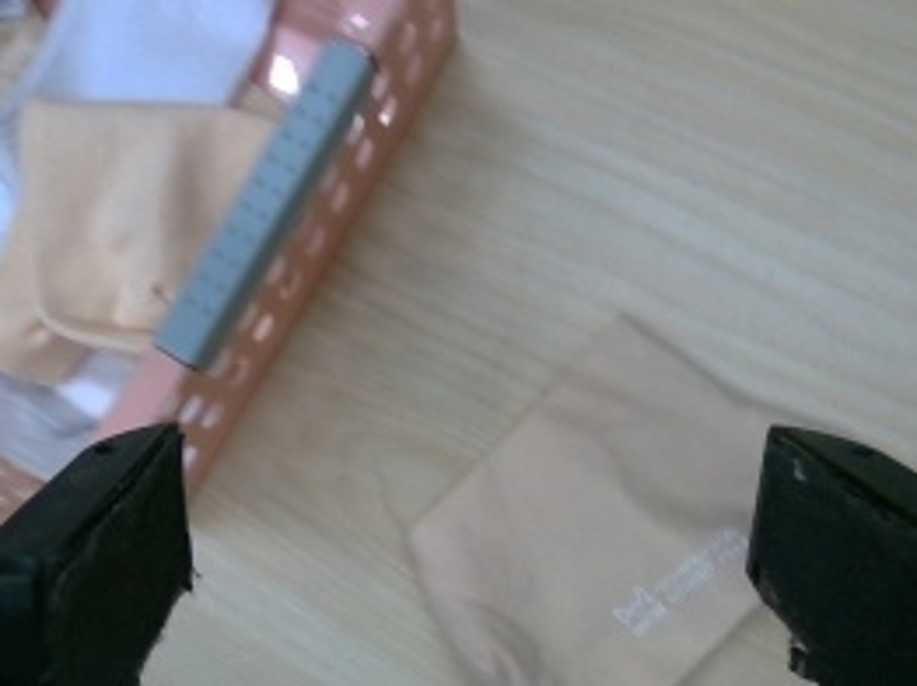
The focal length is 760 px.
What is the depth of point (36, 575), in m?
0.063
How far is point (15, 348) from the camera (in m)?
0.224
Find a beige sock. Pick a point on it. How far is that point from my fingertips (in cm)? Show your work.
Where the fingertips would meet: at (461, 464), depth ≈ 11.2 cm
Beige sock: at (579, 547), depth ≈ 22.4 cm
Ahead = object depth - fingertip depth = 22.4 - 11.2 = 11.2 cm
Right of the fingertips ≈ 4.4 cm
Down from the fingertips ≈ 3.1 cm
Distance = √(ahead² + right² + down²) = √(11.2² + 4.4² + 3.1²) = 12.4 cm
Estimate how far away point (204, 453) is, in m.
0.233
